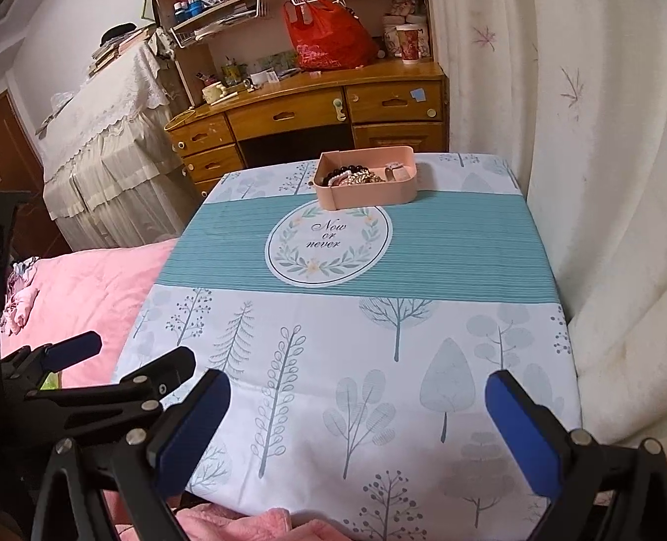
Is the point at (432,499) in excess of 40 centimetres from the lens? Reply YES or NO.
NO
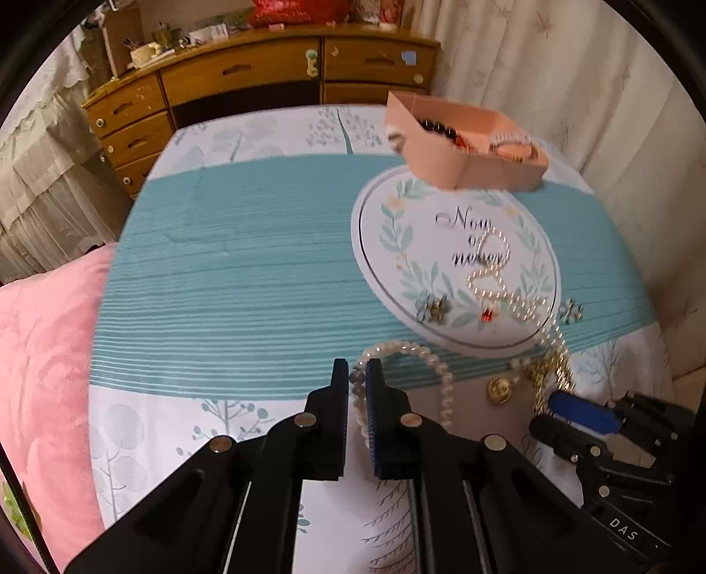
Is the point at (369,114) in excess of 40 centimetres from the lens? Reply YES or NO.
NO
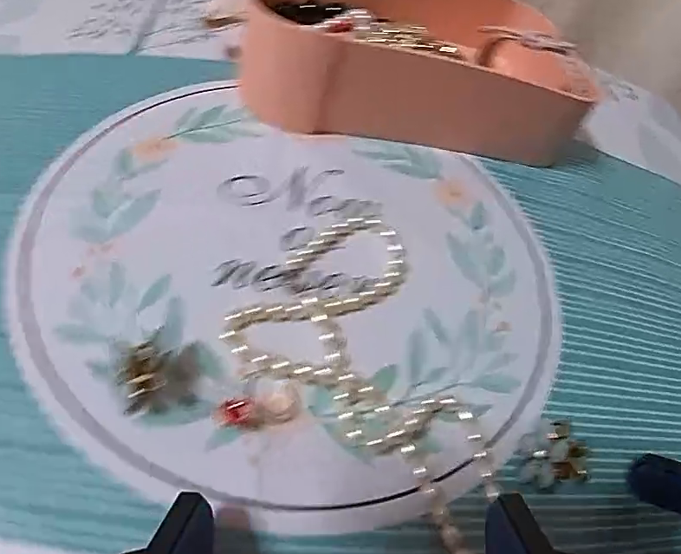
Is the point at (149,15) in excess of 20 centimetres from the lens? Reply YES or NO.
YES
